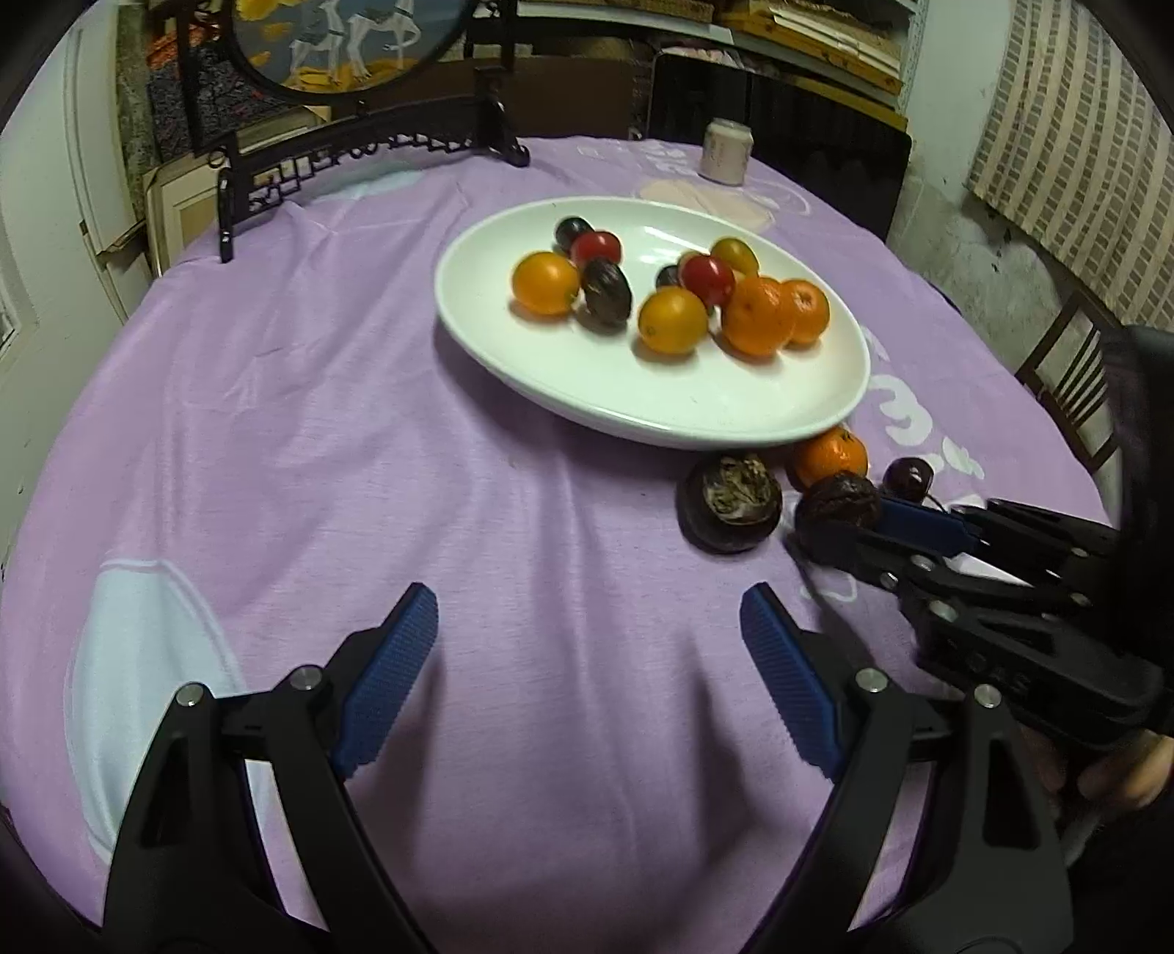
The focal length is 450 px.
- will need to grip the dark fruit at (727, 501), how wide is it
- 4.2 centimeters
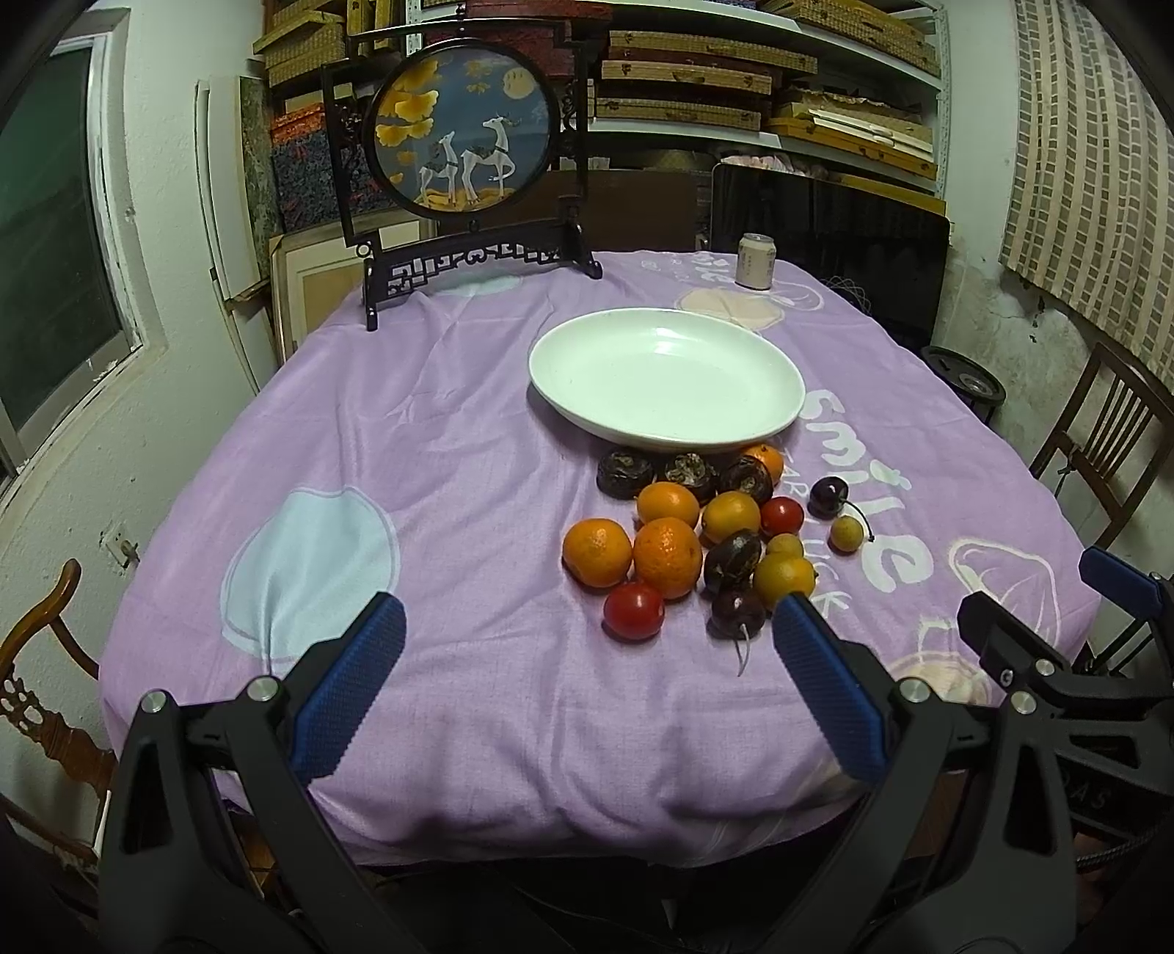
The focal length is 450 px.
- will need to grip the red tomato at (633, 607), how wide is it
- 3.2 centimeters
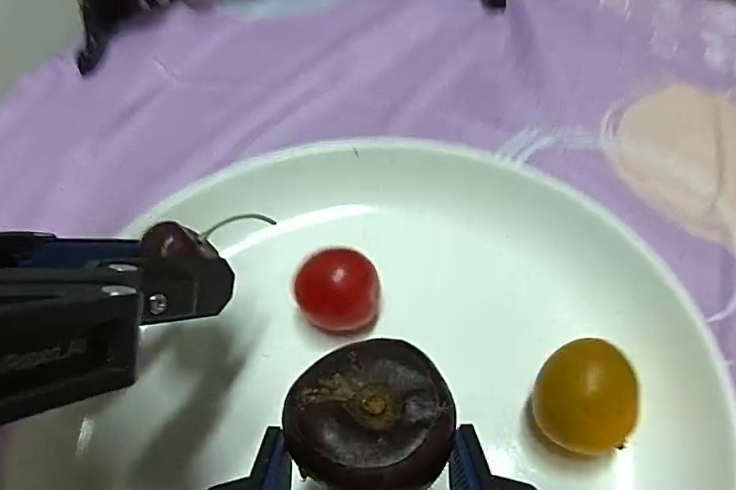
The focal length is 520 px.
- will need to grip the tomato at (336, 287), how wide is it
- 3.1 centimeters
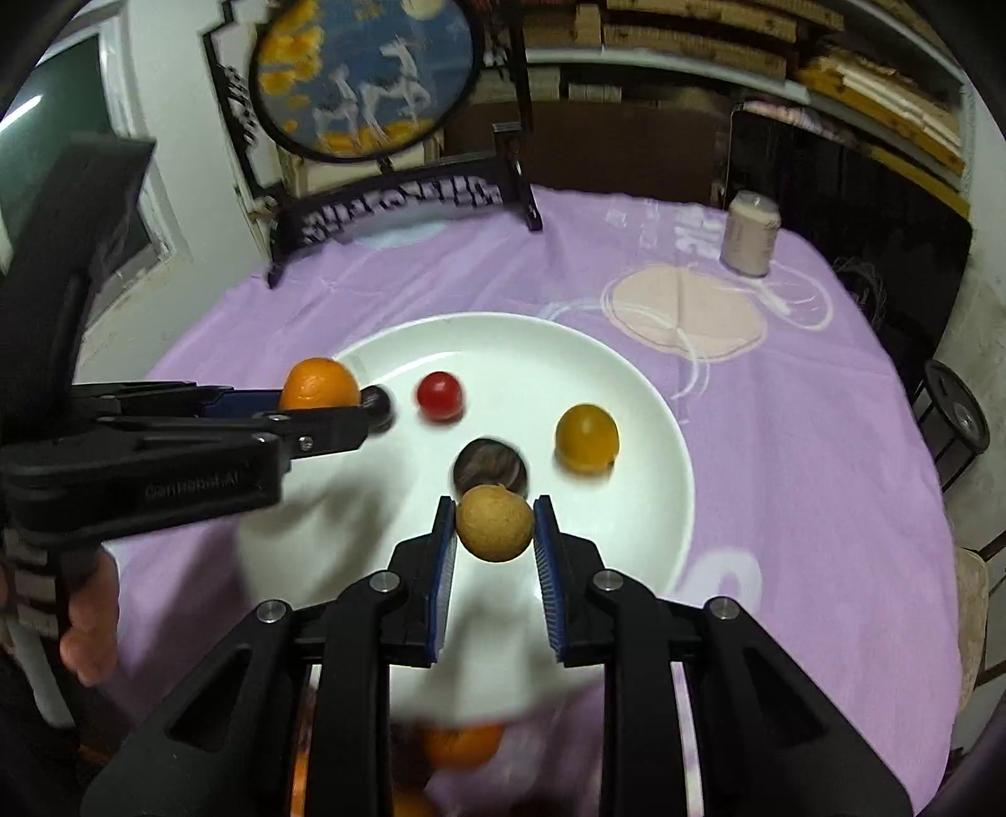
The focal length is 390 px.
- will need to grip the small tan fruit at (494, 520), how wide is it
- 2.3 centimeters
